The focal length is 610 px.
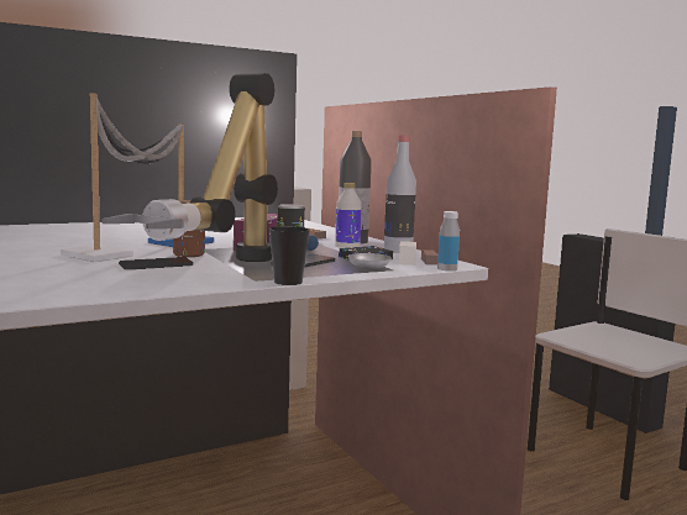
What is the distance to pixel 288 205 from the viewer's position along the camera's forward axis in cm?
147.3

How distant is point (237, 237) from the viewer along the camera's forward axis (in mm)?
1519

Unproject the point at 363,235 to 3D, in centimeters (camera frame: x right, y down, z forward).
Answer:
(5.6, -6.3, 171.3)

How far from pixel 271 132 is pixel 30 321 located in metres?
1.405

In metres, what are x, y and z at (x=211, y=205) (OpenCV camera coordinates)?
(-0.268, -0.106, 1.230)

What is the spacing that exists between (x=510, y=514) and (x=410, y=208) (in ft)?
2.733

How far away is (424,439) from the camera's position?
192.0 centimetres

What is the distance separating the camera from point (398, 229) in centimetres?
157.2

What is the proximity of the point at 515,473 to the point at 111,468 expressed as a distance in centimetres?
137.1

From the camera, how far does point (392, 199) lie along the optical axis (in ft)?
5.139

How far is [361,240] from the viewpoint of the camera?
171.1 centimetres

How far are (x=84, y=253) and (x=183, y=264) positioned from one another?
23.2 cm

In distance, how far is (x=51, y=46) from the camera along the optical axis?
1.800 m

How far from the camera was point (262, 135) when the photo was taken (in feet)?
4.444

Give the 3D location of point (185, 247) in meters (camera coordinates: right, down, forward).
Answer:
(-0.367, -0.024, 1.406)

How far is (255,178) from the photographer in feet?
4.494

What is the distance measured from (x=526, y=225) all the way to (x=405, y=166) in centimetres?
33.0

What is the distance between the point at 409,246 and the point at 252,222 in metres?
0.366
